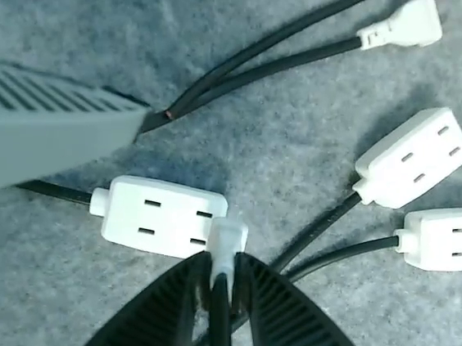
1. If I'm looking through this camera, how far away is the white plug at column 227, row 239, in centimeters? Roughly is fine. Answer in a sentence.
The range from the camera to the white plug at column 227, row 239 is 14 centimeters.
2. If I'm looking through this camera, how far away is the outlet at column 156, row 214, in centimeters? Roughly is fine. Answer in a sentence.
The range from the camera to the outlet at column 156, row 214 is 16 centimeters.
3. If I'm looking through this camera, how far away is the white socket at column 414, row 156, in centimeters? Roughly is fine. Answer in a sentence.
The range from the camera to the white socket at column 414, row 156 is 18 centimeters.
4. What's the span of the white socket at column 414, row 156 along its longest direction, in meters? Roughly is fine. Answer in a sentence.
The true length of the white socket at column 414, row 156, not its pixel size, is 0.06 meters.
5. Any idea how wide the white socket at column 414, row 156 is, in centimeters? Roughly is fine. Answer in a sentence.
A gripper closing on the white socket at column 414, row 156 needs an opening of about 3 centimeters.
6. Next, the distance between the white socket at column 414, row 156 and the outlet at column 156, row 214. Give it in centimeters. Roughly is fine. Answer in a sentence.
The vector from the white socket at column 414, row 156 to the outlet at column 156, row 214 has a length of 12 centimeters.
